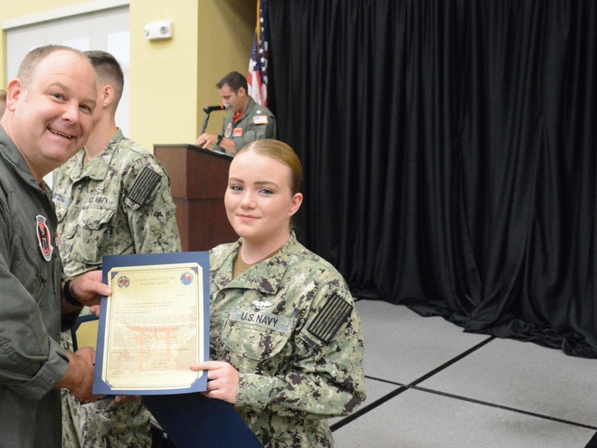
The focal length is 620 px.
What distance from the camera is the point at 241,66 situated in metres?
5.30

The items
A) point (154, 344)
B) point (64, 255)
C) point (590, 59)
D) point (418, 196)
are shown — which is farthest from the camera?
point (418, 196)

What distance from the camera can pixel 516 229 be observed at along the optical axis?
426 cm

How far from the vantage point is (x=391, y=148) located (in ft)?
15.7

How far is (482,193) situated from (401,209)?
62 centimetres

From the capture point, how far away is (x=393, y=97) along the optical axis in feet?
15.6

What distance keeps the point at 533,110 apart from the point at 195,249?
94.2 inches

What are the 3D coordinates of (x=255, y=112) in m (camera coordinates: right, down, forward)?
(-0.32, -0.83, 4.64)

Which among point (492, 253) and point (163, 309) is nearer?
point (163, 309)

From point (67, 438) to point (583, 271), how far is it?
3.27m

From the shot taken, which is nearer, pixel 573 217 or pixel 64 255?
pixel 64 255

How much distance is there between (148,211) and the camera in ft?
5.67

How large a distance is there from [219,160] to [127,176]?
1.81 meters

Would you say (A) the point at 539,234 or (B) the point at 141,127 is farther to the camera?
(B) the point at 141,127

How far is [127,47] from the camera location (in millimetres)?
5584

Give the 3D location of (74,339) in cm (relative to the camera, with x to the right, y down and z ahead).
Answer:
(-50, 26, 135)

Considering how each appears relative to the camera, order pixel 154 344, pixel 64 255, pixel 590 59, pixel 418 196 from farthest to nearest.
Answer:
pixel 418 196 > pixel 590 59 > pixel 64 255 > pixel 154 344

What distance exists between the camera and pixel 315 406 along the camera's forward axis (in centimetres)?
115

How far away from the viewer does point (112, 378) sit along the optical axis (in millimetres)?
1108

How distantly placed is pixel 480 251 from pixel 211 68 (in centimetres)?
247

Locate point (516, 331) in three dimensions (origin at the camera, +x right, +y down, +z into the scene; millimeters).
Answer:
(1351, 673, 4047)

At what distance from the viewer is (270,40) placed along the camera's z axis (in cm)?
514

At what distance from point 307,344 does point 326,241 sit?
393 centimetres
